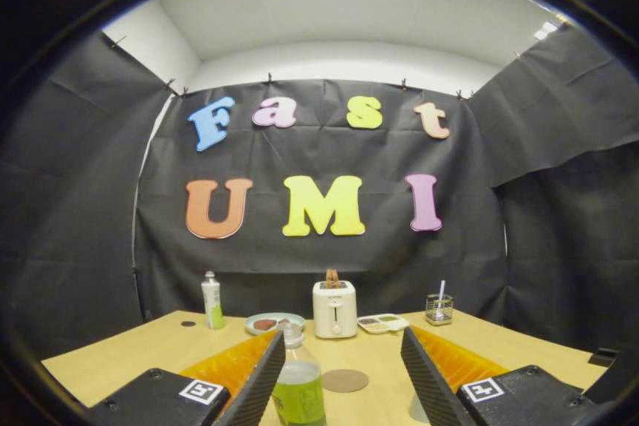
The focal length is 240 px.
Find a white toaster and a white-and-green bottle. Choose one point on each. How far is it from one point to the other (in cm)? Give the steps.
White toaster: at (335, 308), depth ≈ 61.7 cm
White-and-green bottle: at (212, 301), depth ≈ 60.5 cm
Difference in the image plane ≈ 36.7 cm
Depth difference = 61.7 − 60.5 = 1.2 cm
Distance = √(difference in the image plane² + depth difference²) = √(36.7² + 1.2²) = 36.7 cm
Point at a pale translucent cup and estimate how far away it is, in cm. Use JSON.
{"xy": [417, 409], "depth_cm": 23.5}
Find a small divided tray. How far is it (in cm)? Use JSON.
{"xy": [383, 323], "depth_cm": 69.3}
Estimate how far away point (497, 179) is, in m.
1.011
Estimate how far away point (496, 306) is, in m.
0.958
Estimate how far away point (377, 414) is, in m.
0.250
